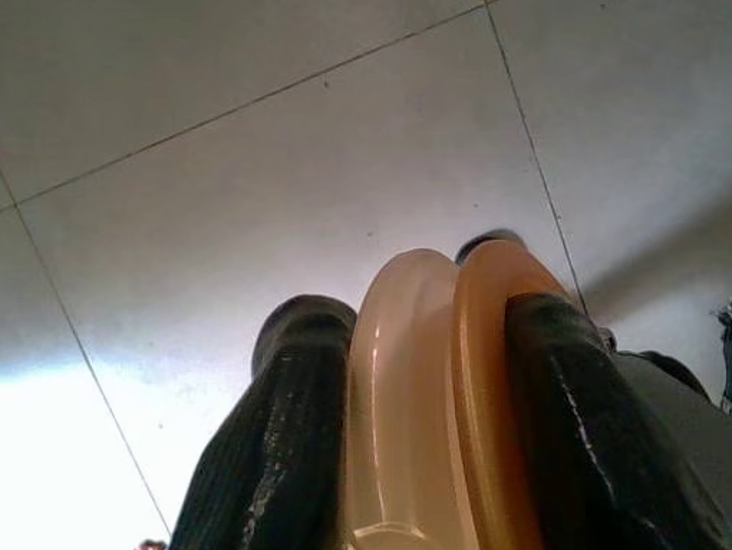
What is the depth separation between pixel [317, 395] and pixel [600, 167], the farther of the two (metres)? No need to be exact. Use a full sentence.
Pixel [600, 167] sits deeper in the scene than pixel [317, 395], by 0.52 metres.
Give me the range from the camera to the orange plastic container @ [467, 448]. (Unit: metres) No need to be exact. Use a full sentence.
The depth of the orange plastic container @ [467, 448] is 0.07 metres.
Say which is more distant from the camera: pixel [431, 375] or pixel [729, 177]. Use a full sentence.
Given pixel [431, 375] and pixel [729, 177], the farther one from the lens is pixel [729, 177].
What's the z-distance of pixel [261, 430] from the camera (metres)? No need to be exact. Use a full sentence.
From where the picture was taken, pixel [261, 430] is about 0.06 metres away.
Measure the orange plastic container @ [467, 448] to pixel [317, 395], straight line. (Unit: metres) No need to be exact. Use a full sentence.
A straight line from the orange plastic container @ [467, 448] to pixel [317, 395] would be 0.02 metres long.
